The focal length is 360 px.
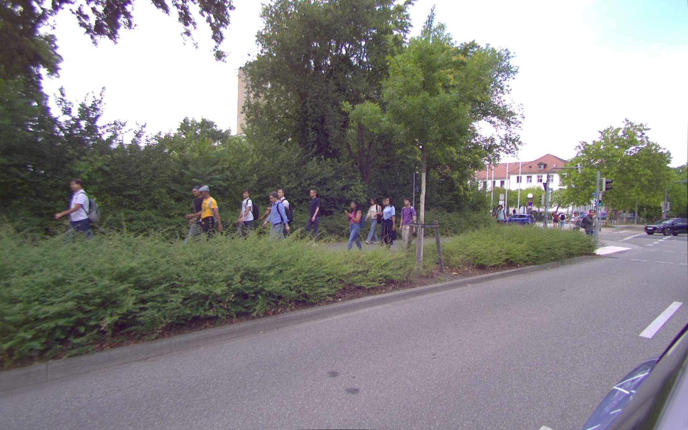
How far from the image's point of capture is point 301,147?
554 inches

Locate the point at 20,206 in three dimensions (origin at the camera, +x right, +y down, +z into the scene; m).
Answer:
(-7.52, -0.09, 8.37)

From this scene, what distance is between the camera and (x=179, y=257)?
4443 millimetres

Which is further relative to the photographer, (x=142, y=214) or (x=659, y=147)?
(x=659, y=147)

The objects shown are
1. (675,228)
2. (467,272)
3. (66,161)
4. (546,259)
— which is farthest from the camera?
(675,228)

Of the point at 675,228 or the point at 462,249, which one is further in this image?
the point at 675,228

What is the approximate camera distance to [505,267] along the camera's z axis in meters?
9.18

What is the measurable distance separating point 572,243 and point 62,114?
15557 mm

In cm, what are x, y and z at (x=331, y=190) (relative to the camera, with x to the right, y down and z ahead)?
(-29, -76, 1362)

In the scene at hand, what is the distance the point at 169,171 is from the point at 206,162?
1.13 m

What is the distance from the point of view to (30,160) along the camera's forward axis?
812 cm

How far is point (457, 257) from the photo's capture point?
8.43 m

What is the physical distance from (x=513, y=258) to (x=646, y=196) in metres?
55.1

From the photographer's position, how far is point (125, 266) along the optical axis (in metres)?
3.61

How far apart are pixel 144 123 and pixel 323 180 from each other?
6834 millimetres

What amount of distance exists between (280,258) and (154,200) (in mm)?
6897

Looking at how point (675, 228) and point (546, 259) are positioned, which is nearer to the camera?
point (546, 259)

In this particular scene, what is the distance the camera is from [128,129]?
10.9 meters

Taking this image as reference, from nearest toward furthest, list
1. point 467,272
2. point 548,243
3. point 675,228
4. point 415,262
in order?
point 415,262, point 467,272, point 548,243, point 675,228

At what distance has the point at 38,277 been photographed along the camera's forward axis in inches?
130

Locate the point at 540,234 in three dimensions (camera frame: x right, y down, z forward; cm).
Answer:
(584, 67, 1034)

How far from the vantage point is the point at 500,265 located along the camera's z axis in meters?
9.25

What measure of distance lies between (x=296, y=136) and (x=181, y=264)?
12901 mm
